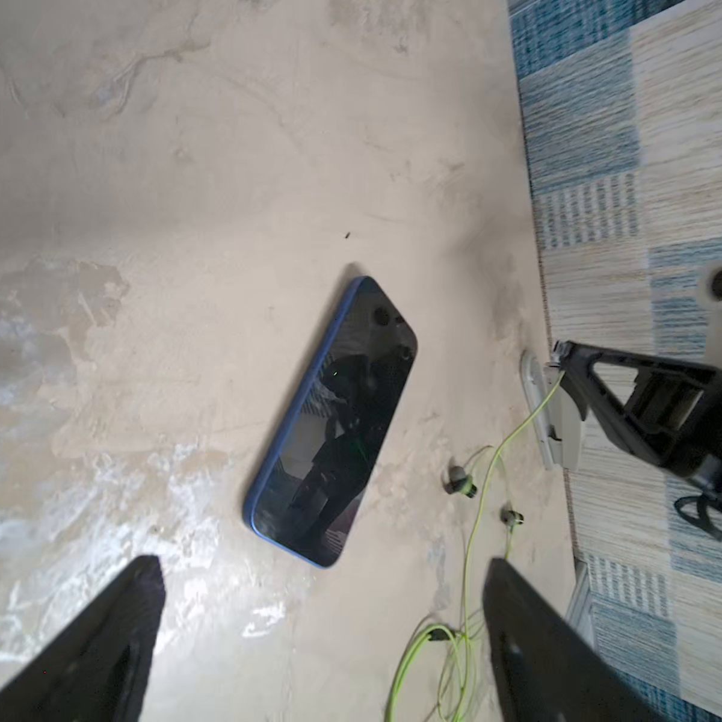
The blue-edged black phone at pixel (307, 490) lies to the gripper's left.
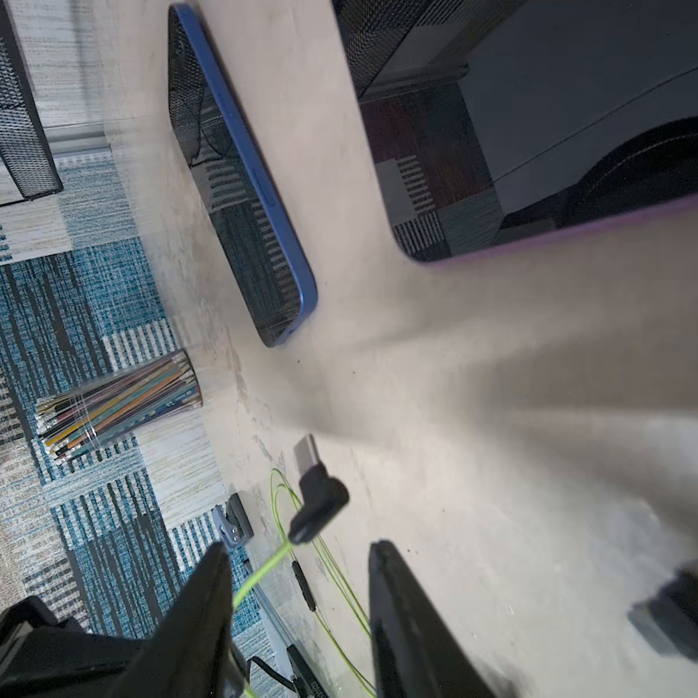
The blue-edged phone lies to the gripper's left.
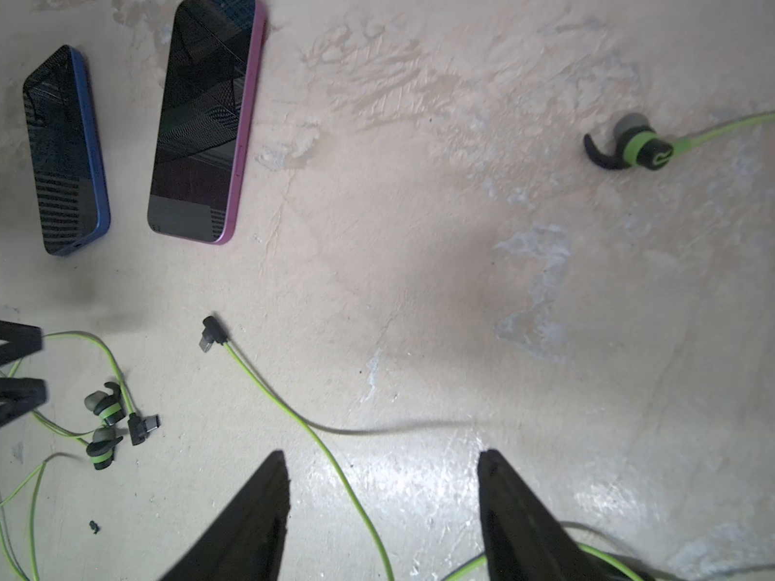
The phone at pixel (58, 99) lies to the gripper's left.
